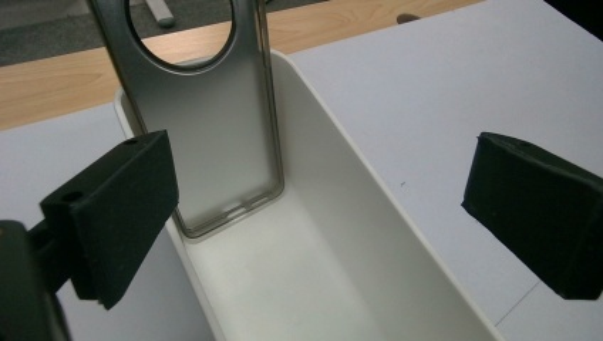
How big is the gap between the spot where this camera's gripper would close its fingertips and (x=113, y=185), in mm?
62

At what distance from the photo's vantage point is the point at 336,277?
211 millimetres

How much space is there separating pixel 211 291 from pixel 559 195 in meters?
0.185

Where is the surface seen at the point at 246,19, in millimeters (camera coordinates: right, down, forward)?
(-30, -82, 166)

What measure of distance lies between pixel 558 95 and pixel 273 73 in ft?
1.257

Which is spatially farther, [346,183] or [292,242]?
[292,242]

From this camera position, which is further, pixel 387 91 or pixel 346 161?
pixel 387 91

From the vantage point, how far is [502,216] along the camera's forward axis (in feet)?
0.263

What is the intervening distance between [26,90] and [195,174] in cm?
21.2

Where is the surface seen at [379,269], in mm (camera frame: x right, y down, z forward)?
(44, 56, 174)

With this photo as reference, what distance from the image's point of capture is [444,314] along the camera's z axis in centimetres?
14.0

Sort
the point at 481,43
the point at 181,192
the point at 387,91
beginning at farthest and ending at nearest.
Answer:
the point at 481,43
the point at 387,91
the point at 181,192

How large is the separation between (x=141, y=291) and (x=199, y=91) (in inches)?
5.00

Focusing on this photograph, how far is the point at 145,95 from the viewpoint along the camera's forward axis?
0.498 feet

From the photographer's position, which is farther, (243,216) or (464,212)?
(464,212)

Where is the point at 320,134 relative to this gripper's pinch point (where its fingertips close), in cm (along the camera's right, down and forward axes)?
(0.6, -1.6, 6.9)

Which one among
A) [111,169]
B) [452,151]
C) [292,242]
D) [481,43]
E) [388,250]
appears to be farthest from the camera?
[481,43]

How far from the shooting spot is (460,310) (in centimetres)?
13.0

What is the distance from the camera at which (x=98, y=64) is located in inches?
12.02

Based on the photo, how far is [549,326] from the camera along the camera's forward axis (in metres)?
0.223

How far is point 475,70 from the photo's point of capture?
0.374m

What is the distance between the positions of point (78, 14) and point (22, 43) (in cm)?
23.3

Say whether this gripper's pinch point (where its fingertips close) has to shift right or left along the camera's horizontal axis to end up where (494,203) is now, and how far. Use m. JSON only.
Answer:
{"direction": "right", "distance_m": 0.047}

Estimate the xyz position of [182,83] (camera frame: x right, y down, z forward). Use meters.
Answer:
(-0.062, -0.046, 0.161)

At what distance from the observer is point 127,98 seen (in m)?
0.149

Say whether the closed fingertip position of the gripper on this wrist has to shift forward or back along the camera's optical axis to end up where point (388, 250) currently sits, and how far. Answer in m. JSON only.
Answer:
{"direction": "forward", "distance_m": 0.052}

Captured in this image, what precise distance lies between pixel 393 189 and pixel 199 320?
175mm
